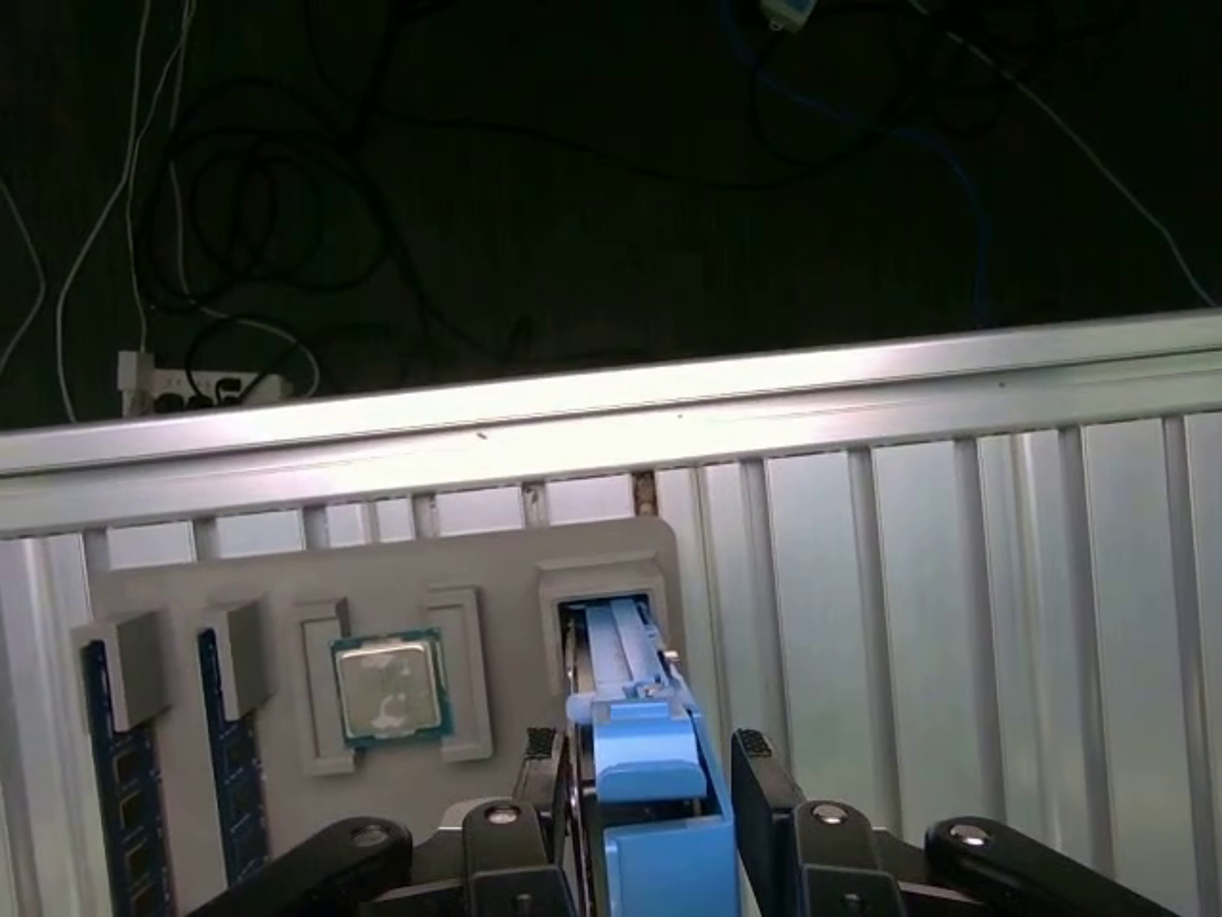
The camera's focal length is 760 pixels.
Q1. Would a 1.7 centimeters slot accommodate the processor chip located at (392,686) widthwise?
A1. No

Q2. Please tell me the depth of the grey tray located at (287,574) as seen from the camera. Tell me briefly.
A2. 26.3 centimeters or so.

Q3. Find the distance between the processor chip located at (392,686) and the camera. Answer in a sentence.
A3. It's 25.3 centimeters away.

Q4. If I drew a straight line from the grey tray located at (287,574) to the processor chip located at (392,686), how long would it be? Tell me briefly.
A4. Roughly 5.5 centimeters in a straight line.

